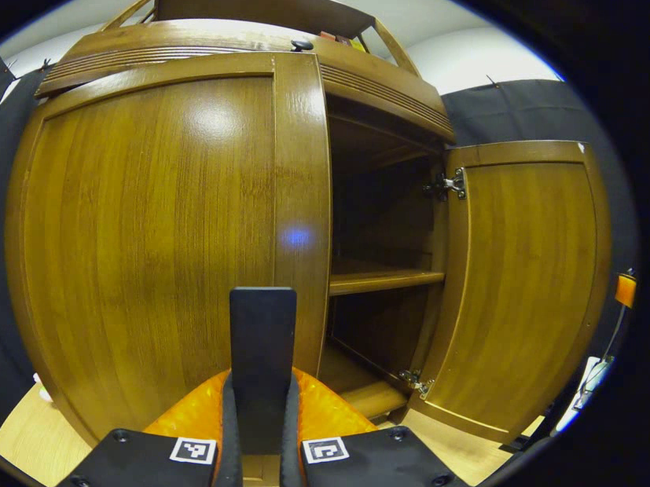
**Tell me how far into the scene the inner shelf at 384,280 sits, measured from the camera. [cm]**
roughly 30.8 cm

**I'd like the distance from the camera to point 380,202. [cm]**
roughly 49.9 cm

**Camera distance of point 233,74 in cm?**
roughly 14.0 cm

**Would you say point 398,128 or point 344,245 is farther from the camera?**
point 344,245

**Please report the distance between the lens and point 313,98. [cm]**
roughly 16.0 cm

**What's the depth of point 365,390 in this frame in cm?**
roughly 42.5 cm

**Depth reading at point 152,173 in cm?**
roughly 13.1 cm

